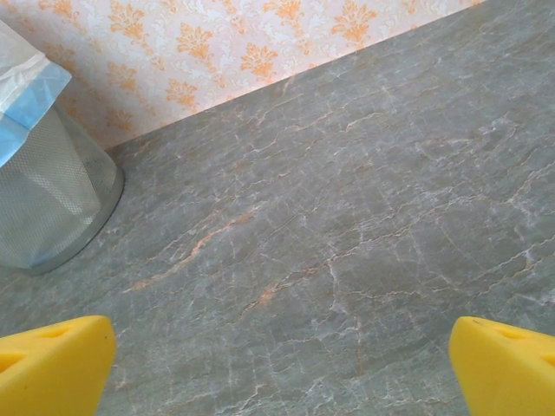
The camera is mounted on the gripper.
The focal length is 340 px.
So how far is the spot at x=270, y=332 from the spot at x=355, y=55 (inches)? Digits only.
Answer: 14.8
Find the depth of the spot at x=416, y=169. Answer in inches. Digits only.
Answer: 12.0
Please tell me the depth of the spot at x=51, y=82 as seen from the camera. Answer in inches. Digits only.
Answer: 15.3
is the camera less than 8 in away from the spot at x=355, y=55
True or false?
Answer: false
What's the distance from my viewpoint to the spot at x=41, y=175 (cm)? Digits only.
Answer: 41.7
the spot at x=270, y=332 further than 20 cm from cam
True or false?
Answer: true
